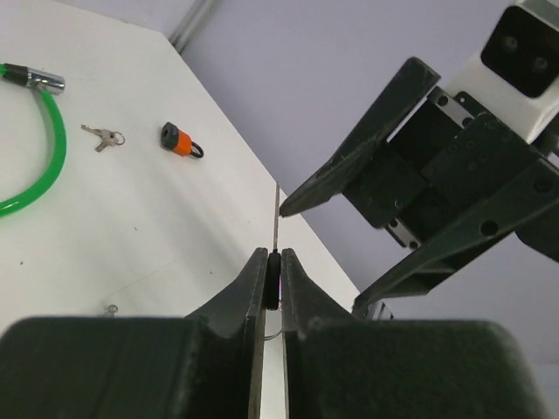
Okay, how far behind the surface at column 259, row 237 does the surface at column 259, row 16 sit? 14.5 centimetres
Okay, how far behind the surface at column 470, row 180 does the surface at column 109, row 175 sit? 21.0 centimetres
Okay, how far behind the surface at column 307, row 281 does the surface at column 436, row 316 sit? 59.7 centimetres
